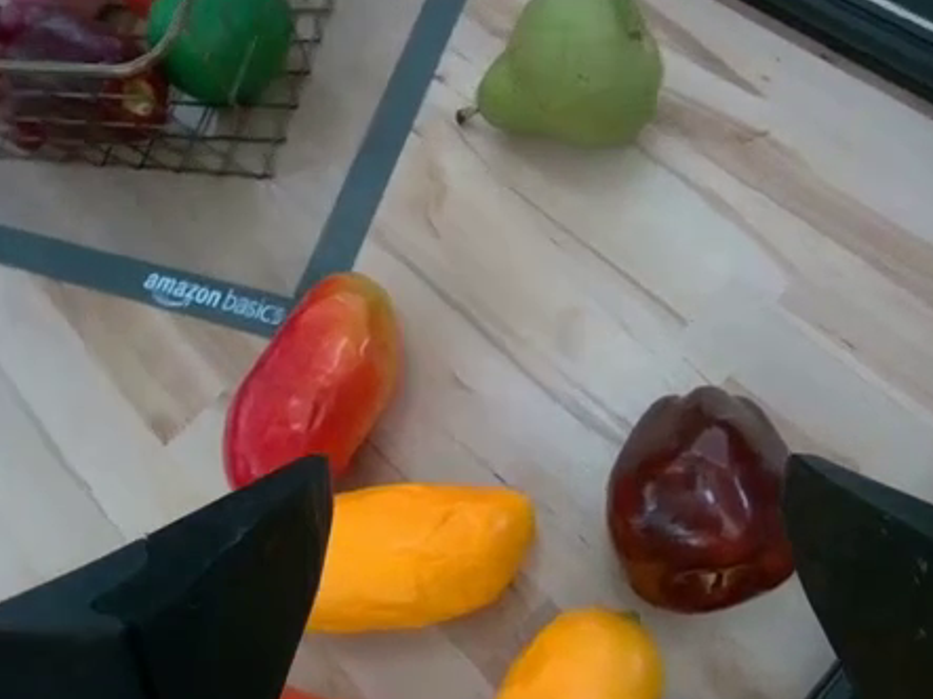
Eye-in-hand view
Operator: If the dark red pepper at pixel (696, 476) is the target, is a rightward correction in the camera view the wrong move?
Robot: No
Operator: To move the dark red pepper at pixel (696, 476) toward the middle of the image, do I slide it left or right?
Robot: Left
